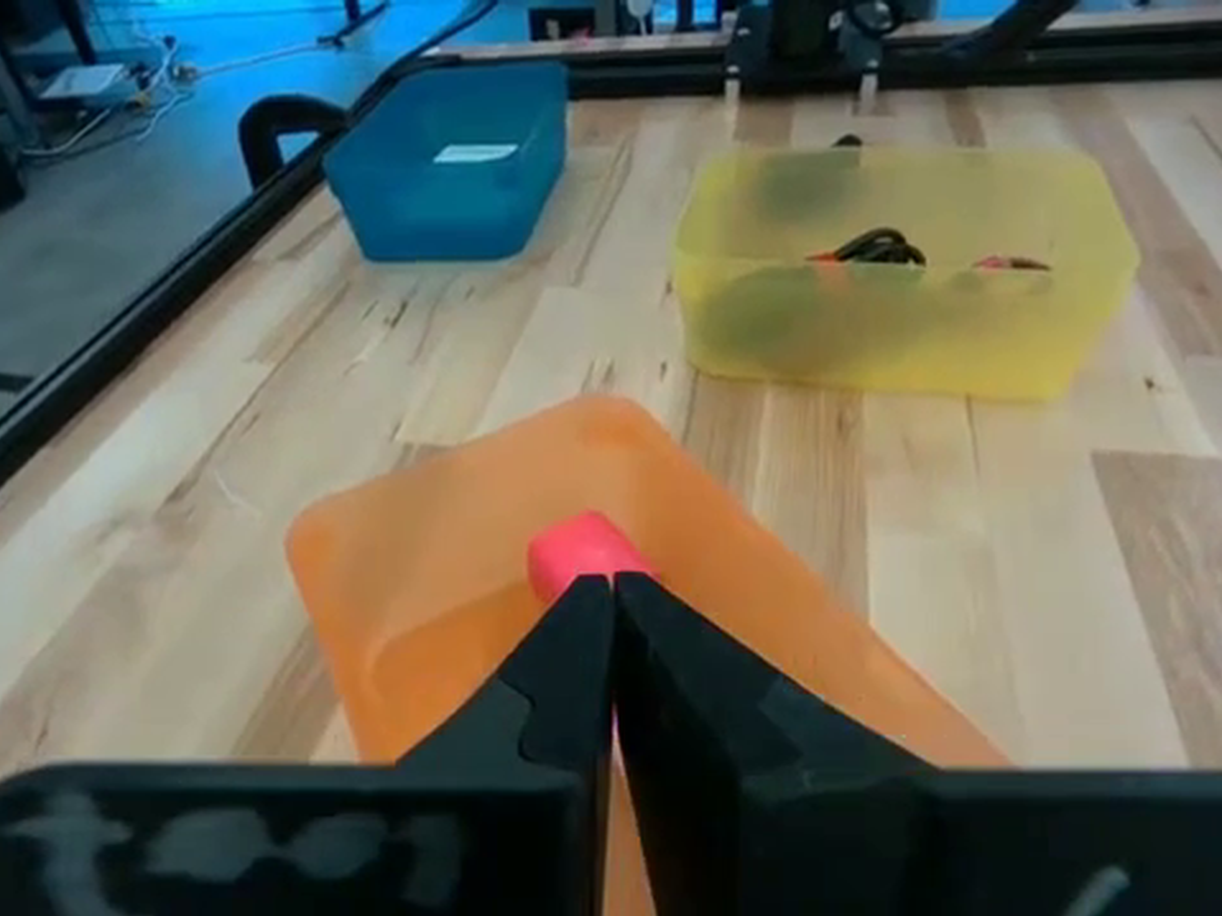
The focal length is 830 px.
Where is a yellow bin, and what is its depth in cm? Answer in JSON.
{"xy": [950, 327], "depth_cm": 35.0}
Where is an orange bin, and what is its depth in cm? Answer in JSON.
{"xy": [412, 544], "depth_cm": 30.4}
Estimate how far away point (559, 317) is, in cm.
46.4
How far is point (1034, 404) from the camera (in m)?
0.363
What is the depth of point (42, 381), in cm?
45.4
